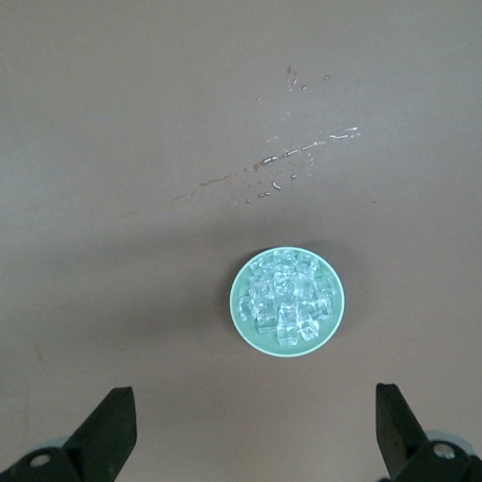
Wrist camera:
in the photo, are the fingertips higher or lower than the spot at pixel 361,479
higher
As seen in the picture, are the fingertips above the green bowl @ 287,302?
no
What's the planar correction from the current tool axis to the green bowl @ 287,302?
19 mm to the right, 50 mm down
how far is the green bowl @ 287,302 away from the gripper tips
336 mm
